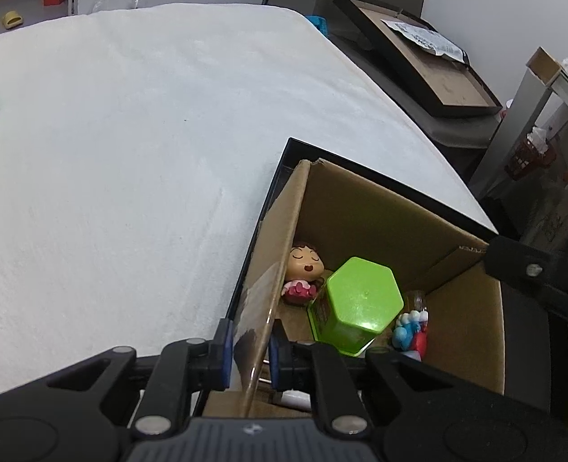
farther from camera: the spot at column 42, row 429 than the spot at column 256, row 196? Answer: Nope.
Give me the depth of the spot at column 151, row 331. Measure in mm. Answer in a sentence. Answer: From where the picture was taken, the spot at column 151, row 331 is about 193 millimeters away.
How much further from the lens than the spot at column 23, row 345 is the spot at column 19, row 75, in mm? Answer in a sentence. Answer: Taking the spot at column 23, row 345 as the reference, the spot at column 19, row 75 is farther away by 127 millimeters.
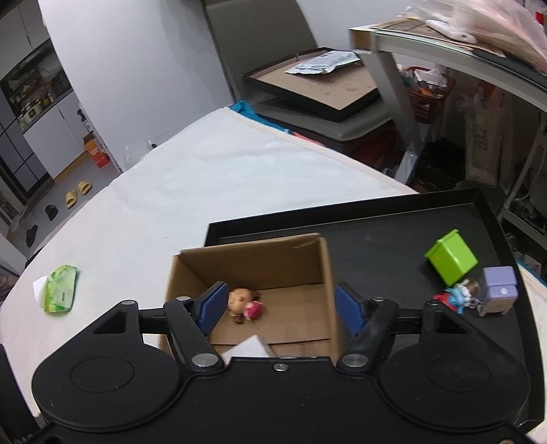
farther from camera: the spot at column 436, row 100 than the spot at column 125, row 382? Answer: Yep.
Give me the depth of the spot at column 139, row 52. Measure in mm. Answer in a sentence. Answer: From where the picture was taken, the spot at column 139, row 52 is about 1013 millimeters away.
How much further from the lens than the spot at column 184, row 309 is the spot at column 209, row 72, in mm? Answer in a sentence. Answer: Taking the spot at column 184, row 309 as the reference, the spot at column 209, row 72 is farther away by 1278 millimeters.
